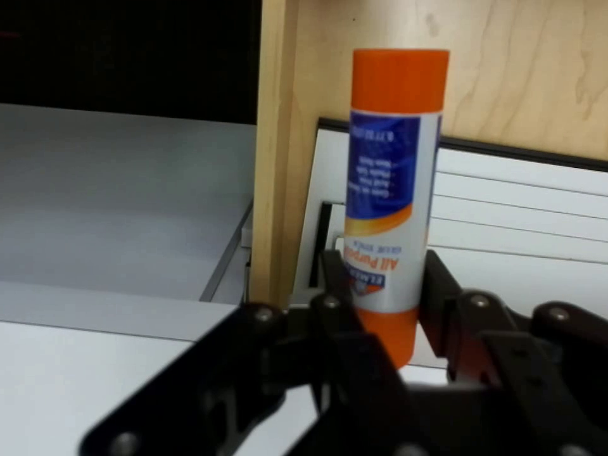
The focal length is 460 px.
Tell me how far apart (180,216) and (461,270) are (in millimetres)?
264

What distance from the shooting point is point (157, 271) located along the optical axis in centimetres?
33.9

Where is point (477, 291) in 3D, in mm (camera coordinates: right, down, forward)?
(49, 18, 132)

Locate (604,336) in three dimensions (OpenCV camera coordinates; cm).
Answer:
(7.0, 2.6, 11.1)

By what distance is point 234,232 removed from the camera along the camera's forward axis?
42.7 cm

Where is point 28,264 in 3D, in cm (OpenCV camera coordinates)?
(-20.1, 2.7, 33.4)

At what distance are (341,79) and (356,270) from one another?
0.686 ft

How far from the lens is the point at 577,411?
0.080 m

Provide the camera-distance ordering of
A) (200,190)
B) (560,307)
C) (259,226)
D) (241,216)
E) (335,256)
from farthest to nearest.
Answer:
1. (200,190)
2. (241,216)
3. (259,226)
4. (335,256)
5. (560,307)

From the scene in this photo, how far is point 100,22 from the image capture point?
3.210 feet

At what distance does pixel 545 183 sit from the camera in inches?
13.04

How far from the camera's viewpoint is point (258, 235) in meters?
0.282

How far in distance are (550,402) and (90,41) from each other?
3.701 feet

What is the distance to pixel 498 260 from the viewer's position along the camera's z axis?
34.4 centimetres

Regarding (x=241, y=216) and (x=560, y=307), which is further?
(x=241, y=216)

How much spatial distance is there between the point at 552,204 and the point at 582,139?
0.164 ft

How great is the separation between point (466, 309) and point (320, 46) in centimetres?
24.1

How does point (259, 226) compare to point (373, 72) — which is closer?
point (373, 72)

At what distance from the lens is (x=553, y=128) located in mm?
330

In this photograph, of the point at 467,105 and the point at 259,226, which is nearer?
the point at 259,226

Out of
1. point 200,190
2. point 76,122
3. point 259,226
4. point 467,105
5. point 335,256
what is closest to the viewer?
point 335,256

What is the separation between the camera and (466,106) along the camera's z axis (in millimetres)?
327

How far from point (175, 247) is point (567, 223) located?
11.78 inches
